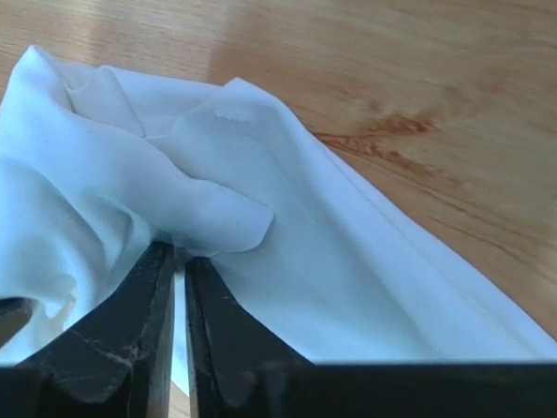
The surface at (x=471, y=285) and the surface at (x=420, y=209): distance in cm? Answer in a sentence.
They're about 1.8 centimeters apart.

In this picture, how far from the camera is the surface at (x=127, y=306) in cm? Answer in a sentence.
I'd say 10.4 centimeters.

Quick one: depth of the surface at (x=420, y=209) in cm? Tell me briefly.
Close to 12.5 centimeters.

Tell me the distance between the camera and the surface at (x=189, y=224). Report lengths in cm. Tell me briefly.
About 12.5 centimeters from the camera.

